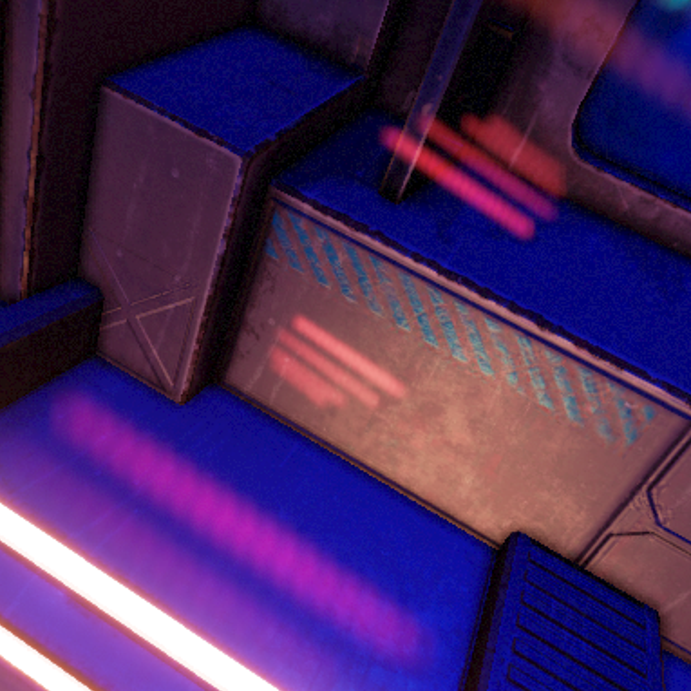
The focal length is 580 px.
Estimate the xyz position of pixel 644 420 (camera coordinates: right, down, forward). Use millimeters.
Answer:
(671, 164, 1263)

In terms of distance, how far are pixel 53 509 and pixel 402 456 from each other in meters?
0.82

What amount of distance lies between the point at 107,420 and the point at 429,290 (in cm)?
88

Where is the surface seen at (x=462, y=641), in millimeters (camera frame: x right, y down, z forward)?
(272, 662, 1378)

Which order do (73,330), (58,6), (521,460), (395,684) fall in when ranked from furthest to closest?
(73,330) → (521,460) → (395,684) → (58,6)

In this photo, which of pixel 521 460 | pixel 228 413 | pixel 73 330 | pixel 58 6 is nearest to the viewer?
pixel 58 6

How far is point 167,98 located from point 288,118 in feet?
0.89

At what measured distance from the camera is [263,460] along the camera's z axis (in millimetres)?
1600

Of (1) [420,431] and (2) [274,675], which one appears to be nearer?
(2) [274,675]

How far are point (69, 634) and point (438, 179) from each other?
50.7 inches

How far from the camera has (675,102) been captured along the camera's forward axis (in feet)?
5.01

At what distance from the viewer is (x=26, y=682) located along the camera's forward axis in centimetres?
115

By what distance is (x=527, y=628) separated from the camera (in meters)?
1.33

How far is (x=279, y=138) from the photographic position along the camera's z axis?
131 centimetres

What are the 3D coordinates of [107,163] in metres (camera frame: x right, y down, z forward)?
(-0.56, -0.44, 1.39)

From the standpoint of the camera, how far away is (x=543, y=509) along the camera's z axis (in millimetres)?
1483

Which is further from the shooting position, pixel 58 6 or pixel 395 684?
pixel 395 684

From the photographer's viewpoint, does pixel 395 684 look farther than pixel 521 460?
No

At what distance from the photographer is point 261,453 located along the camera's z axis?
162 centimetres

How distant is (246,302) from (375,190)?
0.46 m

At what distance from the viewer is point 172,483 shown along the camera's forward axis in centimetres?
147

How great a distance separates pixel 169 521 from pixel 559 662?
0.91 m

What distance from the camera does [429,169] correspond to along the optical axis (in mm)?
1481
